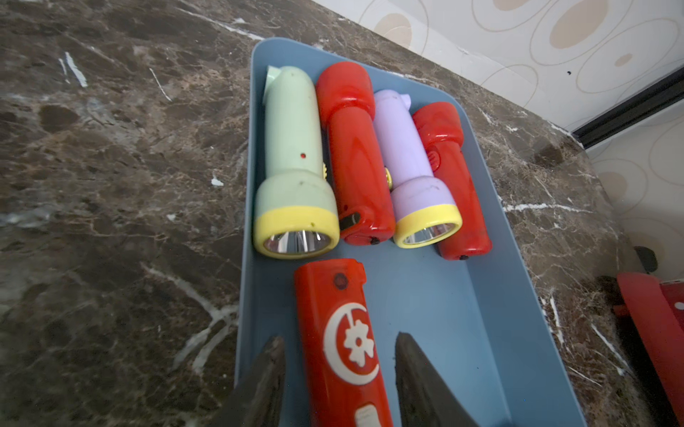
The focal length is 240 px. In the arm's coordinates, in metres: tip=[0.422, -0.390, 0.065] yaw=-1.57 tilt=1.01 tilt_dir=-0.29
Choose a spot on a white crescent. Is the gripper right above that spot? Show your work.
White crescent: pixel (333, 347)
Where the gripper would land: (328, 347)
Error right in the image ~ 0.002 m
Error up in the image ~ 0.000 m
Image right, in the arm's axes = (cos(yaw), sin(yaw)) = (cos(-1.57), sin(-1.57)) = (0.001, -1.000)
Image up, in the arm's axes = (-sin(yaw), cos(yaw)) = (1.000, 0.001)
Move = error right * image right + error up * image up = 0.002 * (0.001, -1.000) + 0.000 * (1.000, 0.001) = (0.000, -0.002) m
Goal = tip + move = (0.422, -0.390) + (0.000, -0.002) = (0.422, -0.392) m
Distance to move = sqrt(0.000**2 + (-0.002)**2) = 0.002 m
Lined up (within 0.02 m)? 0.002 < 0.02, so yes
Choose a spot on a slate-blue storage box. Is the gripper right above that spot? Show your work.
Slate-blue storage box: pixel (426, 314)
Where the gripper would land: (328, 347)
Error right in the image ~ 0.086 m
Error up in the image ~ 0.020 m
Image right, in the arm's axes = (cos(yaw), sin(yaw)) = (cos(-1.57), sin(-1.57)) = (0.001, -1.000)
Image up, in the arm's axes = (-sin(yaw), cos(yaw)) = (1.000, 0.001)
Move = error right * image right + error up * image up = 0.086 * (0.001, -1.000) + 0.020 * (1.000, 0.001) = (0.020, -0.086) m
Goal = tip + move = (0.422, -0.390) + (0.020, -0.086) = (0.442, -0.476) m
Distance to move = sqrt(0.020**2 + (-0.086)**2) = 0.088 m
Lined up (within 0.02 m)? 0.088 >= 0.02, so no
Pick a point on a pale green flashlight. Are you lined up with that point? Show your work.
Pale green flashlight: pixel (293, 166)
Where the gripper would land: (328, 347)
Error right in the image ~ -0.025 m
Error up in the image ~ 0.081 m
Image right, in the arm's axes = (cos(yaw), sin(yaw)) = (cos(-1.57), sin(-1.57)) = (0.001, -1.000)
Image up, in the arm's axes = (-sin(yaw), cos(yaw)) = (1.000, 0.001)
Move = error right * image right + error up * image up = -0.025 * (0.001, -1.000) + 0.081 * (1.000, 0.001) = (0.081, 0.025) m
Goal = tip + move = (0.422, -0.390) + (0.081, 0.025) = (0.503, -0.365) m
Distance to move = sqrt(0.081**2 + 0.025**2) = 0.085 m
Lined up (within 0.02 m)? 0.085 >= 0.02, so no
